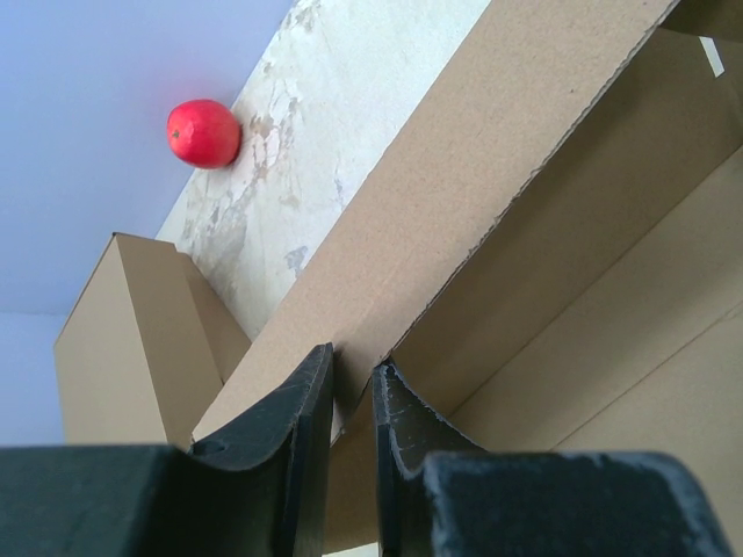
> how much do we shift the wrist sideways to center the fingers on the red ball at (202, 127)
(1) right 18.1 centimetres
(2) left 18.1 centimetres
(2)
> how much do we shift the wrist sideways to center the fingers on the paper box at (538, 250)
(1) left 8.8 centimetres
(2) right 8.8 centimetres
(2)
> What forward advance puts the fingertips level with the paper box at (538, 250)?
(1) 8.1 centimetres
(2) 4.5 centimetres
(1)
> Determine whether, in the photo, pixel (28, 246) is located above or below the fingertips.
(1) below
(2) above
(2)
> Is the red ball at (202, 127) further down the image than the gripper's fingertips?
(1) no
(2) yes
(1)
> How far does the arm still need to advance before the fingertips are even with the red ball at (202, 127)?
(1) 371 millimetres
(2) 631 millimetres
(1)
